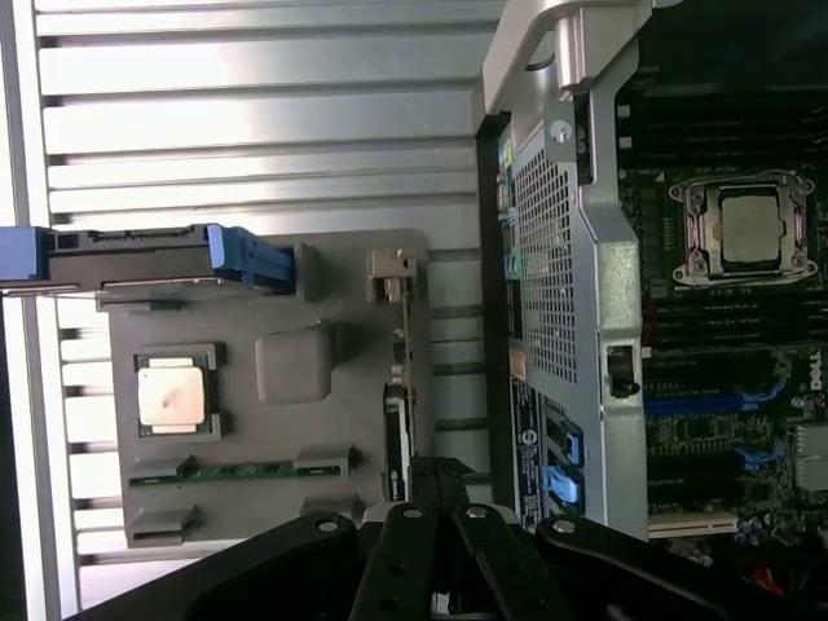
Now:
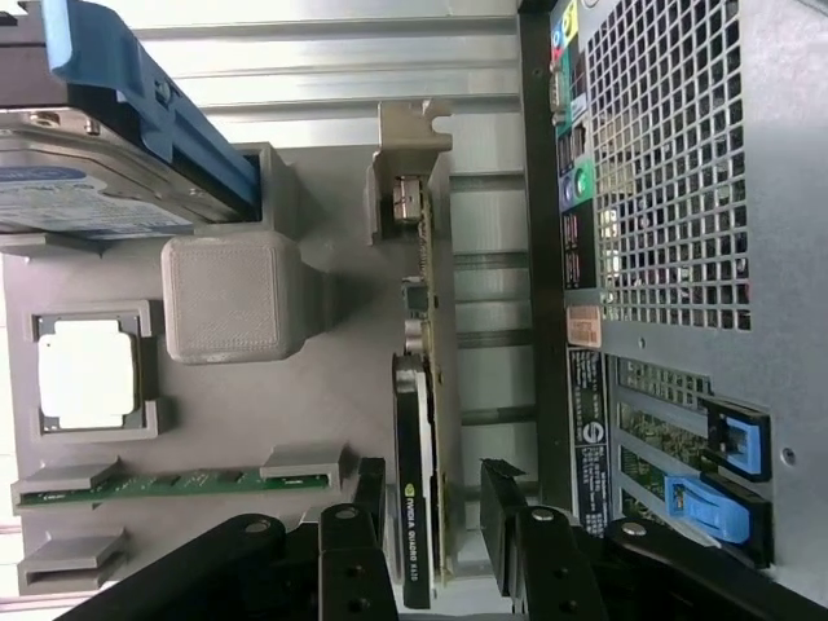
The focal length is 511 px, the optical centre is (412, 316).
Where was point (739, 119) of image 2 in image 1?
[571, 268]
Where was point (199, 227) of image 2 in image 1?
[253, 297]
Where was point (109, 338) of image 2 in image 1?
[186, 370]
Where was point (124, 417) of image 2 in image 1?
[197, 425]
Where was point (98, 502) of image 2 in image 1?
[181, 485]
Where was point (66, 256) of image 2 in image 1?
[155, 312]
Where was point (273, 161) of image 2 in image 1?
[303, 251]
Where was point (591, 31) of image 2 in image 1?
[518, 169]
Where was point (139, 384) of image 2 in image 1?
[207, 403]
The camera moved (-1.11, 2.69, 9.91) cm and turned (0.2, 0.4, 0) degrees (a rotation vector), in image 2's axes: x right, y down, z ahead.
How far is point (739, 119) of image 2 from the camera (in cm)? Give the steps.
Same point in image 1: (571, 268)
Lens distortion: small
Corrected for the turn = (571, 268) rotated by (-0.2, -0.4, 0) degrees = (567, 270)
Parallax in x = 567 - 739 = -172 px
Pixels from centre = 567 - 412 = 155 px
Depth = (focal length * move right - pixels from centre * move ahead) / parallax = (511 * (-1.11) - 155 * 9.91) / (-172) = (-567.21 - 1536.05) / (-172) = -2103.26 / (-172) = 12.2 cm
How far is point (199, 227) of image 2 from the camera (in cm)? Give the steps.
Same point in image 1: (253, 297)
Lens distortion: small
Corrected for the turn = (253, 297) rotated by (-0.2, -0.4, 0) degrees = (249, 299)
Parallax in y = 299 - 227 = 72 px
Pixels from centre = 299 - 316 = -17 px
Depth = (focal length * move down - pixels from centre * move ahead) / parallax = (511 * 2.69 - (-17) * 9.91) / 72 = (1374.59 - (-168.47)) / 72 = 1543.06 / 72 = 21.4 cm
